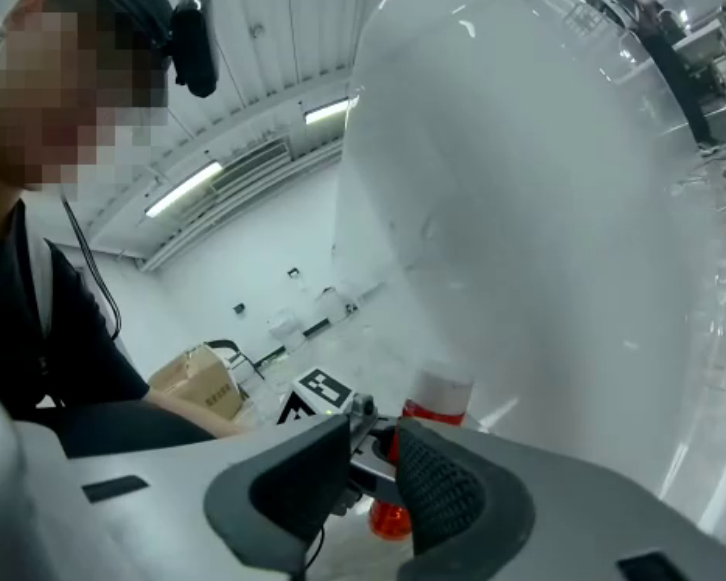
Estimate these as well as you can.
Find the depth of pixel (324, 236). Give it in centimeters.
I'd say 415.8 centimeters.
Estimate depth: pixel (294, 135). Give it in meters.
The camera is 3.488 meters from pixel (294, 135).
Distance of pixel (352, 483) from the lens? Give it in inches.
The depth is 7.2 inches.
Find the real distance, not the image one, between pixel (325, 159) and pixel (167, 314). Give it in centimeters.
About 404.3 centimeters apart.
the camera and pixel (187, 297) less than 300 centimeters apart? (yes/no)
no
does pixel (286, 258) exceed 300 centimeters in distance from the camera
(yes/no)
yes
